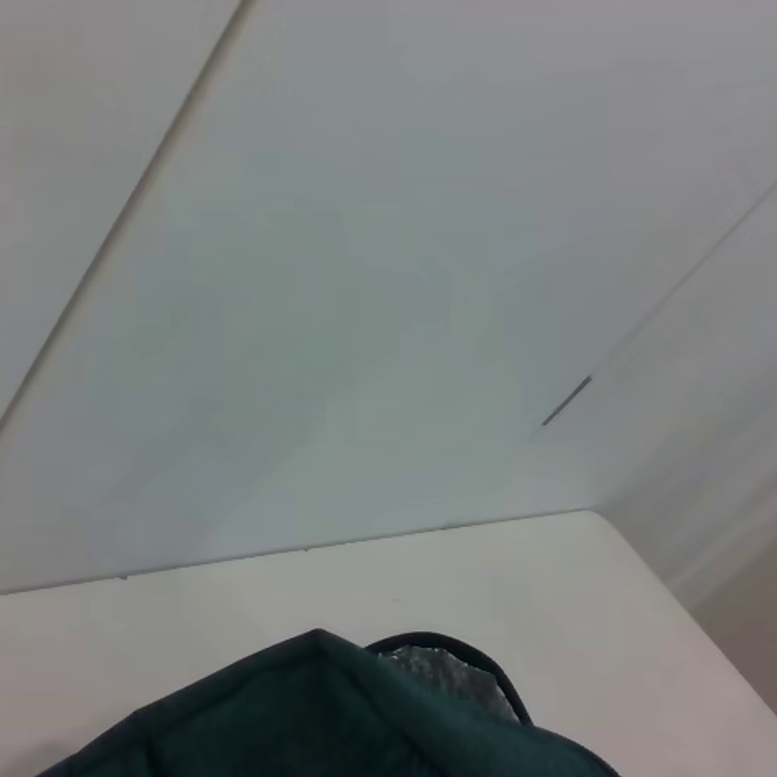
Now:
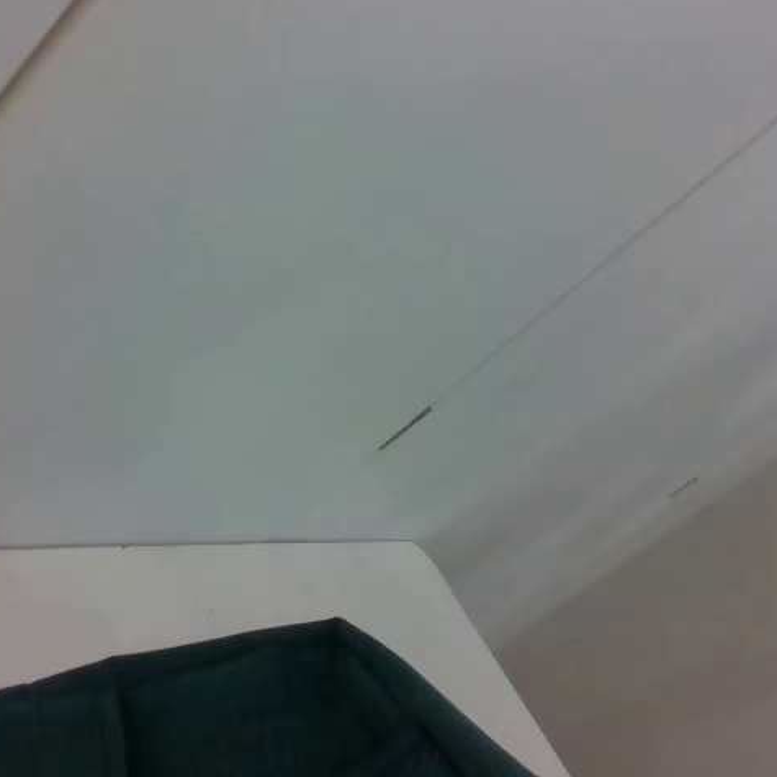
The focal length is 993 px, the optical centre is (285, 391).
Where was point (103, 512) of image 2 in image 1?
[281, 520]
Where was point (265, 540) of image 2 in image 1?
[438, 527]
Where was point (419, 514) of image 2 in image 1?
[592, 482]
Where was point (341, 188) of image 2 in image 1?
[465, 190]
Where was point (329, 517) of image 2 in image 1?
[499, 497]
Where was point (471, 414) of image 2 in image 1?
[632, 378]
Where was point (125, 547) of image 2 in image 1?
[305, 549]
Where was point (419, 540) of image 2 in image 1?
[597, 507]
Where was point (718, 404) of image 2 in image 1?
out of view
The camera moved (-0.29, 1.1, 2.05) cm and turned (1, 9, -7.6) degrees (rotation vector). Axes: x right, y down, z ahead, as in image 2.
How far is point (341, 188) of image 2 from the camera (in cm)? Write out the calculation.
Match in image 1: (465, 190)
Lens distortion: small
Without the rotation = (465, 190) rotated by (-1, -9, 7.6) degrees = (330, 226)
Disparity in y = 226 - 188 = 38 px
Pixels from centre = 226 - 391 = -165 px
Depth = (focal length · move down - pixels from centre · move ahead) / disparity = (993 · 1.1 - (-165) · 2.05) / 38 = (1092.3 - (-338.25)) / 38 = 1430.55 / 38 = 37.6 cm
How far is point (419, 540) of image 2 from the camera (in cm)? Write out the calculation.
Match in image 1: (597, 507)
Lens distortion: small
Without the rotation = (597, 507) rotated by (-1, -9, 7.6) degrees = (415, 549)
Disparity in y = 549 - 540 = 9 px, too small to triangulate
Depth ≈ 85.1 cm
